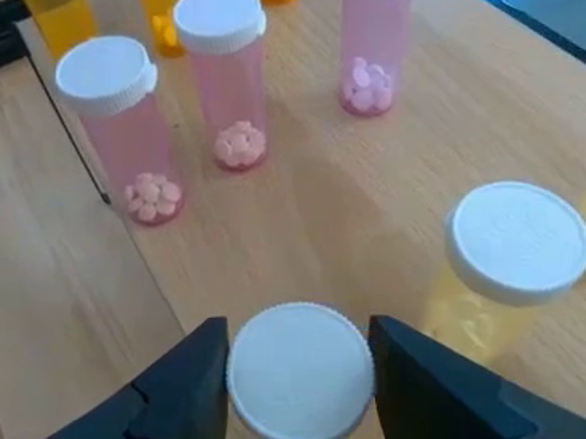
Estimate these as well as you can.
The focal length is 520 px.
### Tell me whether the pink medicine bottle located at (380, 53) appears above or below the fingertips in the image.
above

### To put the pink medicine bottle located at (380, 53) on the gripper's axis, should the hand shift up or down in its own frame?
up

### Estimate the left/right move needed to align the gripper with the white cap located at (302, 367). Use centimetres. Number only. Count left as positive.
0.3

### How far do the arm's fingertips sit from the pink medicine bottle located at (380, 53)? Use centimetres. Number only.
12.3

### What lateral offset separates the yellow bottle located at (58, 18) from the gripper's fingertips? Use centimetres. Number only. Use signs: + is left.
9.0

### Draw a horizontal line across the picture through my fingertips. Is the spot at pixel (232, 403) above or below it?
below

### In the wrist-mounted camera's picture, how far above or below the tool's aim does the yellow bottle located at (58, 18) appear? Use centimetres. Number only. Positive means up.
6.9

